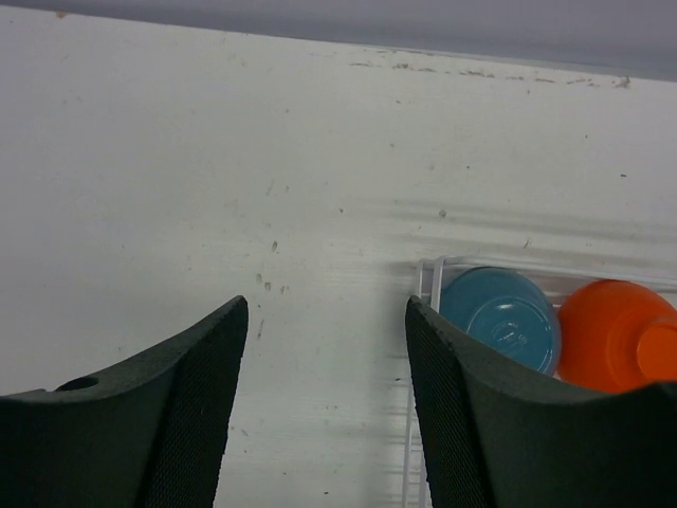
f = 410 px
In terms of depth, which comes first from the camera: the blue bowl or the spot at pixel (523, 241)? blue bowl
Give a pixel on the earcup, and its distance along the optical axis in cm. not in frame
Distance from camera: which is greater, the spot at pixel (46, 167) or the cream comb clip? no cream comb clip visible
